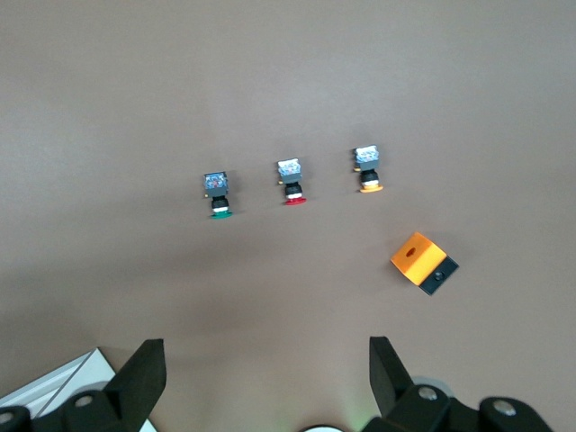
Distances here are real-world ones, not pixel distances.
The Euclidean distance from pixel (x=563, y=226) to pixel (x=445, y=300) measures 26 cm.
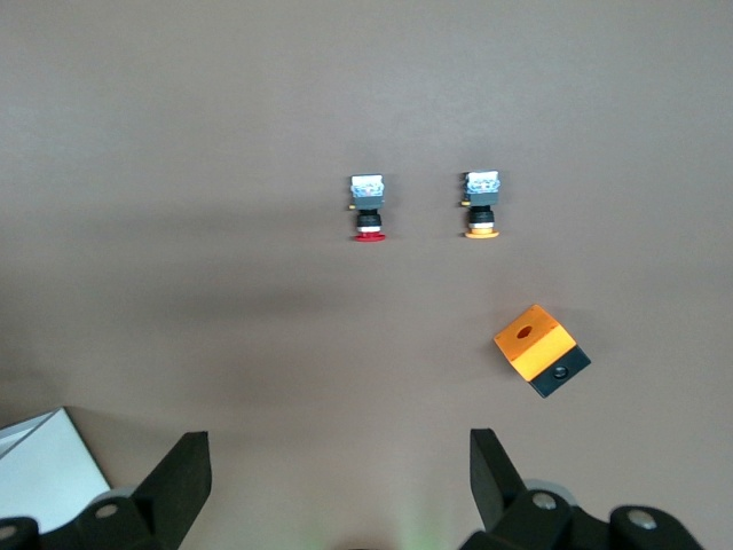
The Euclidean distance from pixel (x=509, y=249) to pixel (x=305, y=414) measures 35 cm.
